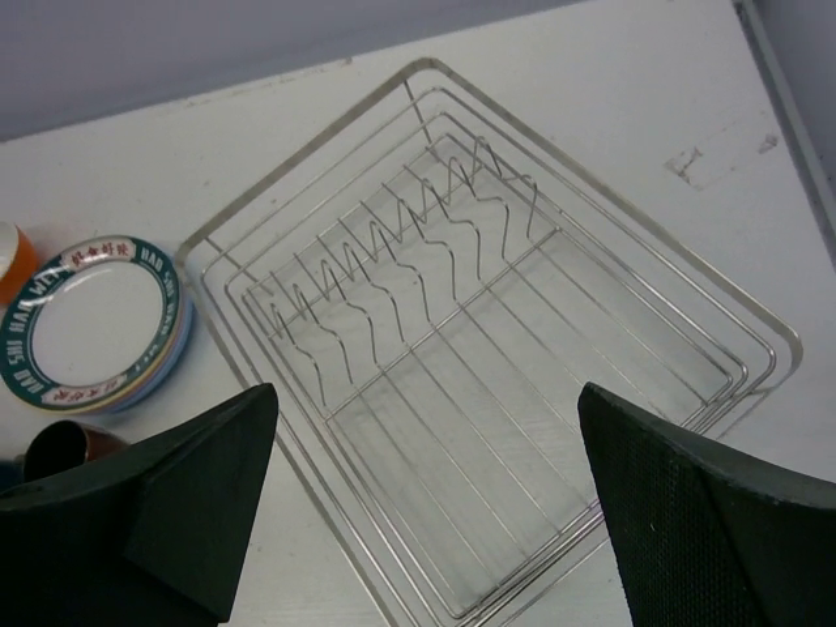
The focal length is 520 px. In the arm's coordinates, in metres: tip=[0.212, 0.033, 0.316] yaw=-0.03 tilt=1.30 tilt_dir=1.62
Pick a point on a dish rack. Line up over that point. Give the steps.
Dish rack: pixel (431, 274)
Where the gripper would land: (521, 488)
Offset right in the image ≈ -0.073 m
Offset up in the image ≈ 0.203 m
Image right, in the arm's axes = (cos(yaw), sin(yaw)) = (cos(-0.03), sin(-0.03)) = (1.000, -0.030)
Image up, in the arm's axes = (-sin(yaw), cos(yaw)) = (0.030, 1.000)
Move = offset right * image right + offset up * image up = -0.073 * (1.000, -0.030) + 0.203 * (0.030, 1.000) = (-0.067, 0.205) m
Goal = tip + move = (0.212, 0.033) + (-0.067, 0.205) = (0.145, 0.238) m
Length of the move = sqrt((-0.067)^2 + 0.205^2) = 0.216 m
Lined up already (within 0.02 m)? 0.216 >= 0.02, so no
